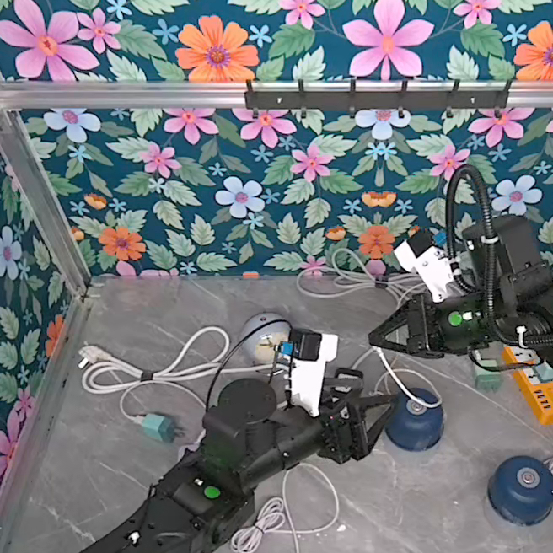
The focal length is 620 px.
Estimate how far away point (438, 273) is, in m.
0.70
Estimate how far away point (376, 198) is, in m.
1.13
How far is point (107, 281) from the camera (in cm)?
124.1
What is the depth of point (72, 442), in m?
1.00
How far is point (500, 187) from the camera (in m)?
1.10
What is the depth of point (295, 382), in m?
0.67
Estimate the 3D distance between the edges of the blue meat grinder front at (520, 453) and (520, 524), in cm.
9.5
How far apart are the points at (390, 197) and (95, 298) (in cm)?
61.3
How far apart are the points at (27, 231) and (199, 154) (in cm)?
33.9
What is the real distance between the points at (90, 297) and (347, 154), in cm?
60.0
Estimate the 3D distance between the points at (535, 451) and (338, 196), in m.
0.56
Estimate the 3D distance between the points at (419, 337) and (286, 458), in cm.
19.1
